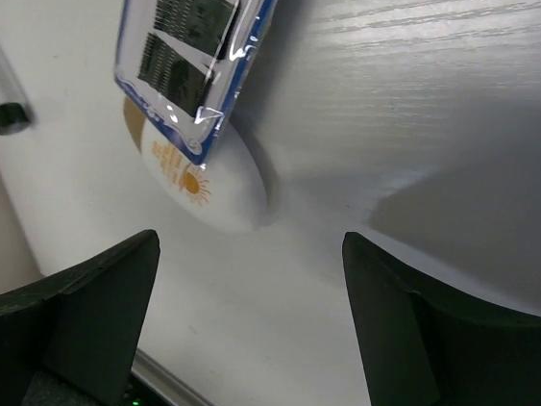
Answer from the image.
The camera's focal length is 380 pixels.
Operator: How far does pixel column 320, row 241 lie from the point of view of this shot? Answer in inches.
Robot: 6.9 in
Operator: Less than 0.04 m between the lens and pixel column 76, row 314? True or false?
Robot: false
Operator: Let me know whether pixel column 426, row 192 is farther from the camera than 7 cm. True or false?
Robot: true
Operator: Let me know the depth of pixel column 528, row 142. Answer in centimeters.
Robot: 10.9 cm
